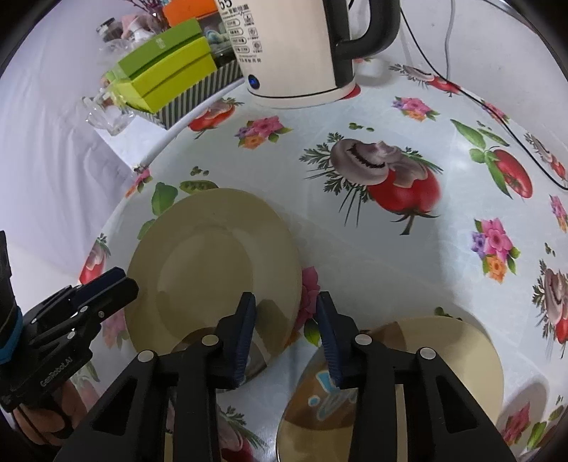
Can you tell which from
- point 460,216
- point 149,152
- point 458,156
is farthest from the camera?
point 149,152

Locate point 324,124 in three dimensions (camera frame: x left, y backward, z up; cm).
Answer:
(-4.1, -19.4, 11.8)

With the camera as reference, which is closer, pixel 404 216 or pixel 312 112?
pixel 404 216

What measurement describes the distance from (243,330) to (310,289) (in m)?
0.059

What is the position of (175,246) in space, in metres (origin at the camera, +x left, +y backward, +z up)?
(0.088, -0.163, -0.004)

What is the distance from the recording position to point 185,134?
241 millimetres

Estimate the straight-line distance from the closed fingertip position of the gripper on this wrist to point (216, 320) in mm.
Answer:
49

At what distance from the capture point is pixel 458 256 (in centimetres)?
11.9

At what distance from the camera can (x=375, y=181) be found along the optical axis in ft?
0.513

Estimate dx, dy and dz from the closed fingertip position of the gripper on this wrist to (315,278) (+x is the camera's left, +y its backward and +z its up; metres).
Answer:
(-0.020, -0.009, 0.013)

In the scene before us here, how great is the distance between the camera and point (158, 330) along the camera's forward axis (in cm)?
13.5

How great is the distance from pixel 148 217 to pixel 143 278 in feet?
0.249

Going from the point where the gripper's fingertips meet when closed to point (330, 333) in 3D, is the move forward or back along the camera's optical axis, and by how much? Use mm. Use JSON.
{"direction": "back", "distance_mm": 42}

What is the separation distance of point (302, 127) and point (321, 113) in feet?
0.102

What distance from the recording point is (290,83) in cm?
18.7

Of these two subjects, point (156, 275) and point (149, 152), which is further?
point (149, 152)

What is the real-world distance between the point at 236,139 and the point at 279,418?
0.250 metres

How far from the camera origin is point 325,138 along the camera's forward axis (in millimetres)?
185

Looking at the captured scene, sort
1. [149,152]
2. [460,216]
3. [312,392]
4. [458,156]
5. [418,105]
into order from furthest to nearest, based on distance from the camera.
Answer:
[149,152]
[418,105]
[458,156]
[460,216]
[312,392]

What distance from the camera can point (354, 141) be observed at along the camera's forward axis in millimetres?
177

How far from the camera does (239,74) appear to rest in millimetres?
294

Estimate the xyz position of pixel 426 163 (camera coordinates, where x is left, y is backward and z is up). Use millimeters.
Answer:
(-125, -153, 69)

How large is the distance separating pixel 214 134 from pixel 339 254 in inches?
7.78

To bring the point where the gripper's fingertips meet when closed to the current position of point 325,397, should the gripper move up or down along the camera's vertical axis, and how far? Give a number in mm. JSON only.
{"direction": "down", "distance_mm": 47}

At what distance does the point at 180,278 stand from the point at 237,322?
0.084m

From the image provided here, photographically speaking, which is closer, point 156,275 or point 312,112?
point 156,275

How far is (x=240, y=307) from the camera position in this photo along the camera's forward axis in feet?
0.338
